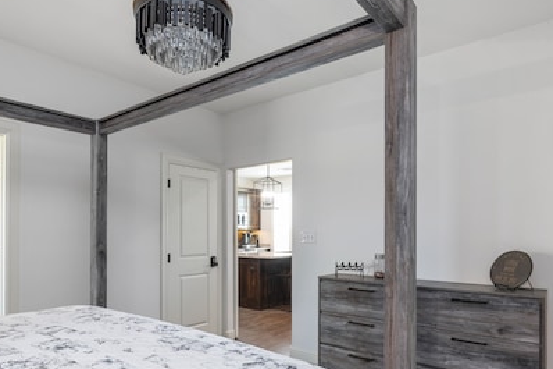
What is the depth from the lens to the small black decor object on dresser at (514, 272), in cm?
258.4
